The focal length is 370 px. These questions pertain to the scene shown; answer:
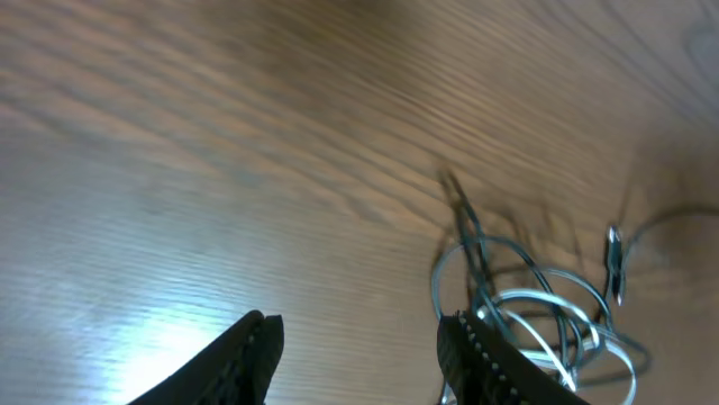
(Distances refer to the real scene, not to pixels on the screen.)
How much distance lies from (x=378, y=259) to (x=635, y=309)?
0.326 m

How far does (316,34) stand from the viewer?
0.753 ft

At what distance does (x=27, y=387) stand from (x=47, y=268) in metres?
0.070

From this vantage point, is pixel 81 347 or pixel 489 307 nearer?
pixel 81 347

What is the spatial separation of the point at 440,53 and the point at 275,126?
13.1 centimetres

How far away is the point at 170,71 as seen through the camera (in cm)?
20.4

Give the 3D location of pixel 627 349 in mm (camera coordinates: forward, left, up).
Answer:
(405, -298, -164)

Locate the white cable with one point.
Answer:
[539,302]

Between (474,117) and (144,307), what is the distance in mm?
262

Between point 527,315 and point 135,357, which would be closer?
point 135,357

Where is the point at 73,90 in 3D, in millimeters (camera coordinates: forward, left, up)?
(189, 151, 59)

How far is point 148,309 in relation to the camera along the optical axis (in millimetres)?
219

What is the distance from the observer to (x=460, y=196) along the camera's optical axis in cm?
28.9

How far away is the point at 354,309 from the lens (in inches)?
10.65

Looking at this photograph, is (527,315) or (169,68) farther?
(527,315)

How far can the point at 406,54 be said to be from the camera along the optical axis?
25.4cm

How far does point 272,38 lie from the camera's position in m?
0.221

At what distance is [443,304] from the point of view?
300mm
